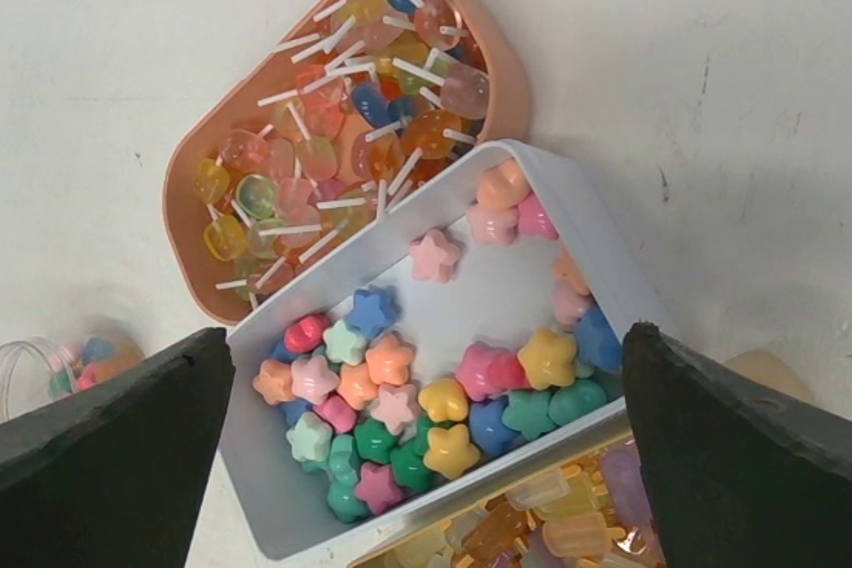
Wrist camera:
Q: Left or right: where is the white candy tray near (488, 301) relative to the jaws?
A: right
Q: Along the gripper's pointing direction, would the white candy tray near (488, 301) lie beyond a 4.9 cm advance? Write 1 for yes and 0 for no.
A: 1
